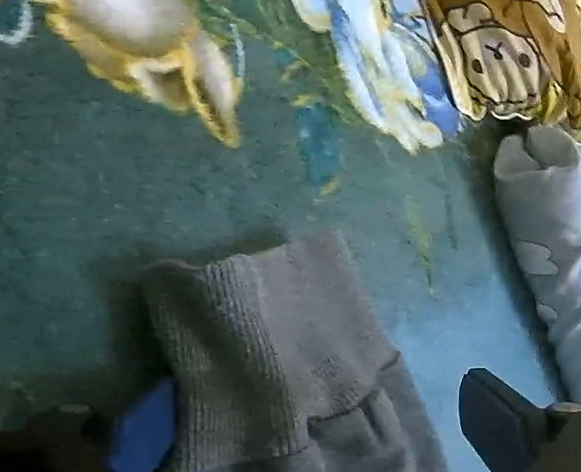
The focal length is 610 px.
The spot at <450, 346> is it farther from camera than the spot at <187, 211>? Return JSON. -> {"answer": true}
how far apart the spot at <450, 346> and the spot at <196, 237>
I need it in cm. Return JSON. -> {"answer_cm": 16.4}
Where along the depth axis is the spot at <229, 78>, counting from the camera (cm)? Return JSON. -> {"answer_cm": 24.1}
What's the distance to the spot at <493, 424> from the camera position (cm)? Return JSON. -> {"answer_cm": 11.8}
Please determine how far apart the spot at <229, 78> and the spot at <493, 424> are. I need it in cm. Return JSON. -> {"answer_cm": 17.5}
